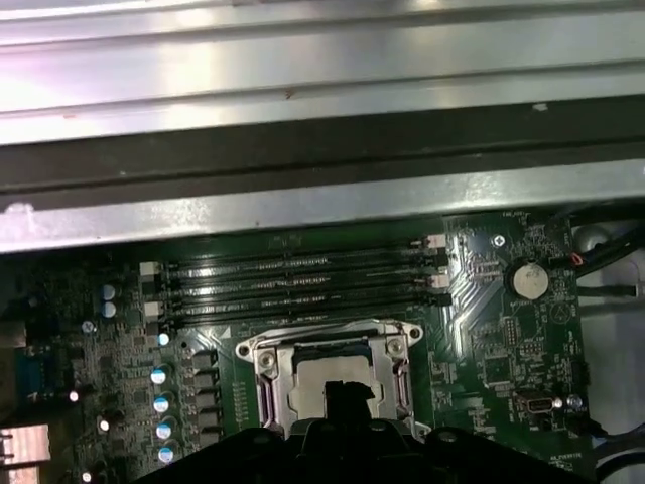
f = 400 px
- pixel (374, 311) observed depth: 22.0 cm
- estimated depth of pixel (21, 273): 20.3 cm
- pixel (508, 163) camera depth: 7.2 cm
